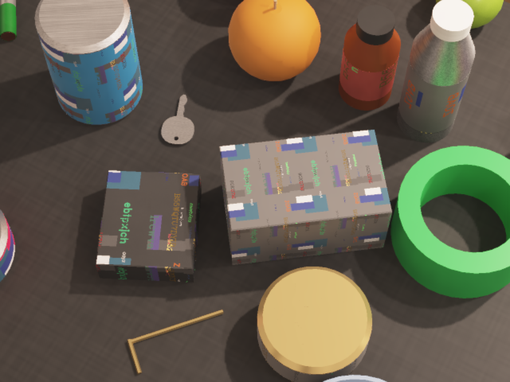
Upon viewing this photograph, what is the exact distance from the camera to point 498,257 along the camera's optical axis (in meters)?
0.768

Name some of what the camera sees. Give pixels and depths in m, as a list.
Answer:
- can (91, 57): 0.791 m

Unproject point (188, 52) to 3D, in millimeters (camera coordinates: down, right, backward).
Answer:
(-123, -59, -916)

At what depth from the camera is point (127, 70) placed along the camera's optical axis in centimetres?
83.3

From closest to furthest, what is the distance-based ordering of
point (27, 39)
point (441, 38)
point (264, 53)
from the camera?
point (441, 38)
point (264, 53)
point (27, 39)

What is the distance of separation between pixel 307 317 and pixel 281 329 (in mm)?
21

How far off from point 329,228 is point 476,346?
14.4cm

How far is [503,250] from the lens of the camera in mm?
771

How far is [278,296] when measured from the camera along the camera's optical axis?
767 mm

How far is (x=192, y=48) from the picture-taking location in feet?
3.013

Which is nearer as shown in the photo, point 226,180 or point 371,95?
point 226,180

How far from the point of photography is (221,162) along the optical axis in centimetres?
79.1

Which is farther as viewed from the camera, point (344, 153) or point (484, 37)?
point (484, 37)

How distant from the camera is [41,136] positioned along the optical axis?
0.875 meters

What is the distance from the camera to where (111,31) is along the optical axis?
2.594 feet

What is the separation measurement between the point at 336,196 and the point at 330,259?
0.066 metres

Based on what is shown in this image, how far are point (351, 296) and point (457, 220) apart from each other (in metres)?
0.128

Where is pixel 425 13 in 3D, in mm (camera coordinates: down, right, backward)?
(-161, 155, -936)
